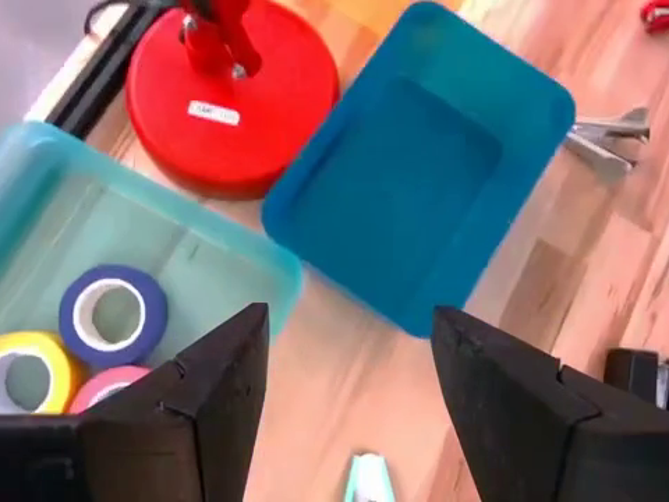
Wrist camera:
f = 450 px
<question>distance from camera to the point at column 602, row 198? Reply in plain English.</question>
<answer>Relative to the camera, the point at column 602, row 198 sits at a depth of 35.8 centimeters.</answer>
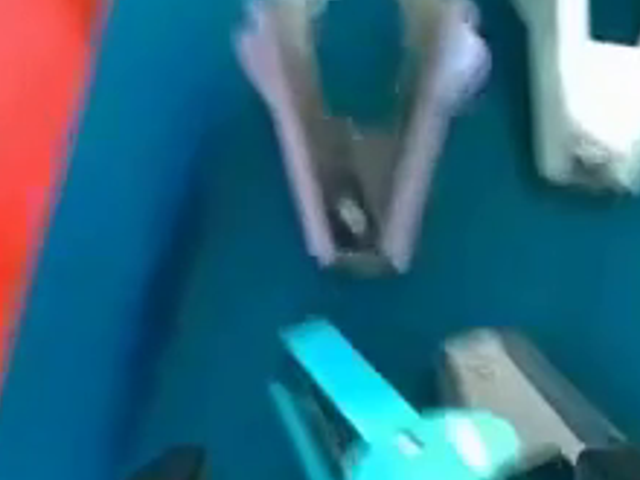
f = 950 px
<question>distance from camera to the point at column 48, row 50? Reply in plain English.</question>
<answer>Relative to the camera, the point at column 48, row 50 sits at a depth of 18.8 centimeters.</answer>
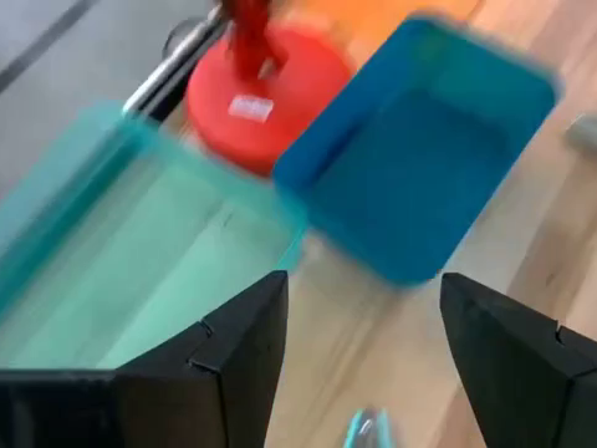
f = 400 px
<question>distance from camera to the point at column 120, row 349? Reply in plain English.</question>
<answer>Relative to the camera, the point at column 120, row 349 sits at a depth of 30.7 centimeters.</answer>
